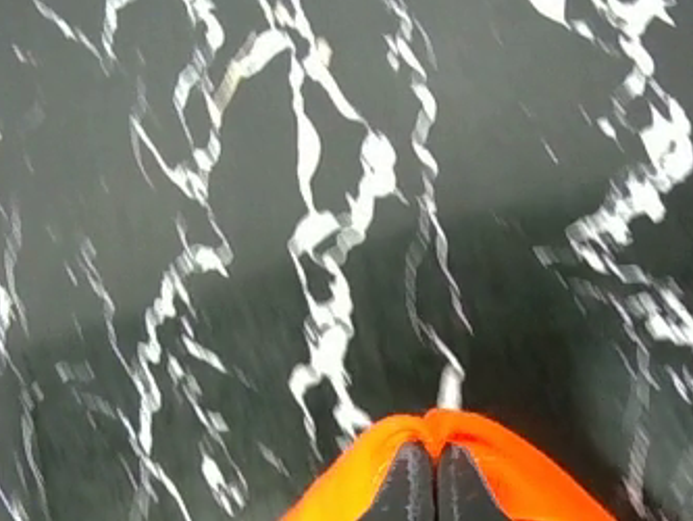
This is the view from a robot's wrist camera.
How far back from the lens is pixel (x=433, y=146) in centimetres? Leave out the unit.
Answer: 30.8
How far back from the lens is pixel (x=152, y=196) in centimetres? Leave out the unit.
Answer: 33.0
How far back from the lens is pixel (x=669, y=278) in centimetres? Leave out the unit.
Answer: 28.0
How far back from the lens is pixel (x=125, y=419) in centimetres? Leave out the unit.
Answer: 31.7
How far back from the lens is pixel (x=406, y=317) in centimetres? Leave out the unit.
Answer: 29.9
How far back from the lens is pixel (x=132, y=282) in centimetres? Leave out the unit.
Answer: 32.6
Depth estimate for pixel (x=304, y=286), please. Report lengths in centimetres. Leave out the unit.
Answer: 31.0
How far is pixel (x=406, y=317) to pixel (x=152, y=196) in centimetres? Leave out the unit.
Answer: 11.0
